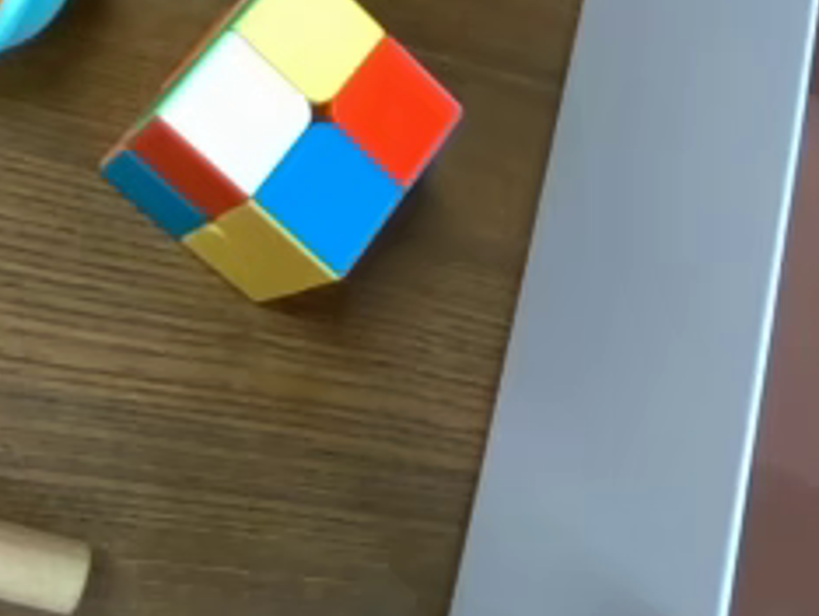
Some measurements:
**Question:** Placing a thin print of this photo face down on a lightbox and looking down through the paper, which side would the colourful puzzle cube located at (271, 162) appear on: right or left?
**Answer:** right

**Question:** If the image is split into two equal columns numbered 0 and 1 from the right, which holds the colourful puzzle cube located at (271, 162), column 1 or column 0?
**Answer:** column 1

